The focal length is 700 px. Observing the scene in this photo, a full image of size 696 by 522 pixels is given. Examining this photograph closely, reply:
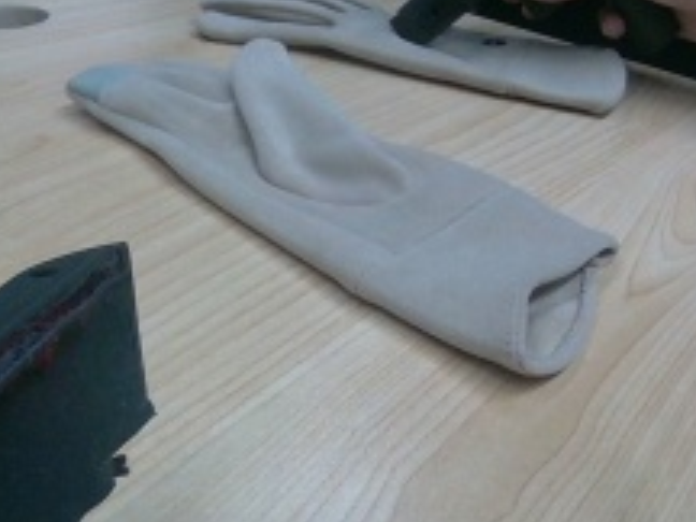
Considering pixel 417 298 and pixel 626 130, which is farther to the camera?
pixel 626 130

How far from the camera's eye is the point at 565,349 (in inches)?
7.77

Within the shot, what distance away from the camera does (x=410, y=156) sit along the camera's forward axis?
0.939 feet

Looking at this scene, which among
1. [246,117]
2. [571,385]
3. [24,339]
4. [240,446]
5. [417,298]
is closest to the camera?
[24,339]

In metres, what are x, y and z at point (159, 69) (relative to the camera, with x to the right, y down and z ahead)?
(-0.085, -0.087, 0.325)

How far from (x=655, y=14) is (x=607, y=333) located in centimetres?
23.2

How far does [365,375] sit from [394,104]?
194 millimetres

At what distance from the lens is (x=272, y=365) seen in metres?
0.19

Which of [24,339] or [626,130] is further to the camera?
[626,130]

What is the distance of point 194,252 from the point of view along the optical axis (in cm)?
23.2

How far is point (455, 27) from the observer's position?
0.42 metres

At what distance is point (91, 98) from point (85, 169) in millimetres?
43

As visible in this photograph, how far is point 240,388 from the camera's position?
0.18m

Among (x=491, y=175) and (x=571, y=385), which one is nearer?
(x=571, y=385)

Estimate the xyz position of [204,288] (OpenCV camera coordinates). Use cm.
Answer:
(-4.3, 0.8, 21.7)

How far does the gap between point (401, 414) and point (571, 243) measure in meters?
0.10

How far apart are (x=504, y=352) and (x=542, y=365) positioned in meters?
0.01

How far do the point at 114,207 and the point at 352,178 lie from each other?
0.09 metres

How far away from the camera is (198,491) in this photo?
6.15 inches

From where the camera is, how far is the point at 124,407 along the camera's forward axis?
86 millimetres

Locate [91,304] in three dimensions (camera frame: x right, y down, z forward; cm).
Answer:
(-2.7, 0.5, 7.8)

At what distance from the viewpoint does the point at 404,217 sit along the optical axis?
256 millimetres

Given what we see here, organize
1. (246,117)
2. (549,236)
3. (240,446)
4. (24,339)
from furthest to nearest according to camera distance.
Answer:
(246,117) → (549,236) → (240,446) → (24,339)
